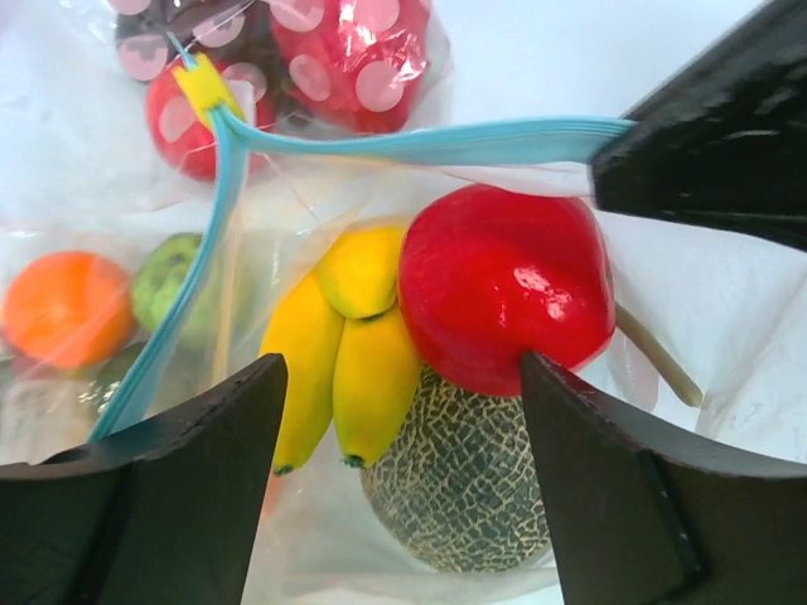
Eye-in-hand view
Turn the image a quarter turn counterclockwise. Which of the red round fruit at (506, 271) or the yellow banana at (380, 364) would then be further left?
The red round fruit.
If an outpainting tool extended the scene outward past the red round fruit at (506, 271), away from the yellow banana at (380, 364), which border would grow, left or right?
Right.
If this photo were flipped upside down, would the red round fruit at (506, 271) appear above the netted melon at (452, 490)?
No.
Picture a shutter sliding up over the image from the bottom. Which gets covered first: the yellow banana at (380, 364) or the netted melon at (452, 490)?
The netted melon.
To slide the red round fruit at (506, 271) away from the yellow banana at (380, 364), which way do I push it, left or right, from the camera's view?
Right.
